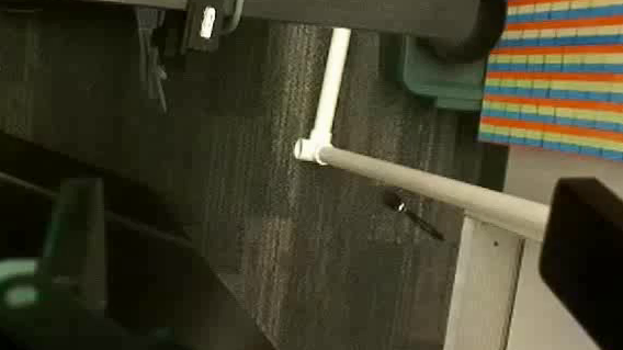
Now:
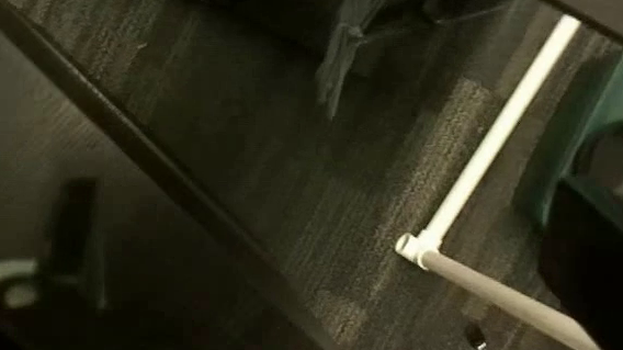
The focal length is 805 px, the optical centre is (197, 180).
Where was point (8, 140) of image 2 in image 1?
out of view
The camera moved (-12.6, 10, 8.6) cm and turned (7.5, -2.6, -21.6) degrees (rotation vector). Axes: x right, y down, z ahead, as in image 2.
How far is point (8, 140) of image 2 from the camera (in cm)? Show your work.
In image 1: out of view, so can't triangulate
Estimated depth ≈ 45.4 cm
